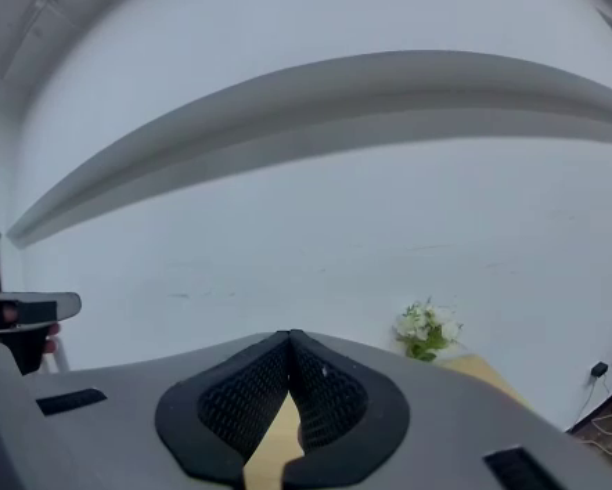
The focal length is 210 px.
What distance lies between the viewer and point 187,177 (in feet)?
1.887

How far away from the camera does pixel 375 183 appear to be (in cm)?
50.2

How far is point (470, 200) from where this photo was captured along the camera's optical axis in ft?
1.537

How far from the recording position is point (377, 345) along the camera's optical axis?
50.1 centimetres

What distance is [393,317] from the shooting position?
0.497m

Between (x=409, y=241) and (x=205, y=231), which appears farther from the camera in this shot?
(x=205, y=231)

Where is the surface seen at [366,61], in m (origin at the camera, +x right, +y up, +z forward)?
(0.141, 0.391, 0.353)

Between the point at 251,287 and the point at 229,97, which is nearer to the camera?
the point at 229,97

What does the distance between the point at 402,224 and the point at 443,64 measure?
41.0 cm

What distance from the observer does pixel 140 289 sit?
0.612 meters

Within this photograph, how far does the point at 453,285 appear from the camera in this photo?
476mm

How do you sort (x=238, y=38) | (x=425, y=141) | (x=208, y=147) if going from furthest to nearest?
1. (x=208, y=147)
2. (x=425, y=141)
3. (x=238, y=38)

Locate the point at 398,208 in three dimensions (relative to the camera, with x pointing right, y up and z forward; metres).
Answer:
(0.228, 0.088, 0.495)

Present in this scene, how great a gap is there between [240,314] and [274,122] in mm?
555

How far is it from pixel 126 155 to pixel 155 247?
0.338 meters

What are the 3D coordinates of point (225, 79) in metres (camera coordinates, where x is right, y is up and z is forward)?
(-0.175, 0.371, 0.365)

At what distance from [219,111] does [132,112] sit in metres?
0.270

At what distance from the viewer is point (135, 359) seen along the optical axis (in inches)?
24.73

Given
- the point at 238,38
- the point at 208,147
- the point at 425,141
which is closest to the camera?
the point at 238,38

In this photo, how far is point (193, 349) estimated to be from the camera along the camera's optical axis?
1.909 ft

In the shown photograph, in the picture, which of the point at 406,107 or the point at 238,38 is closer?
the point at 238,38

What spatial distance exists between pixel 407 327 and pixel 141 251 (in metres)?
0.839

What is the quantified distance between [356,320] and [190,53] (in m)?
0.811
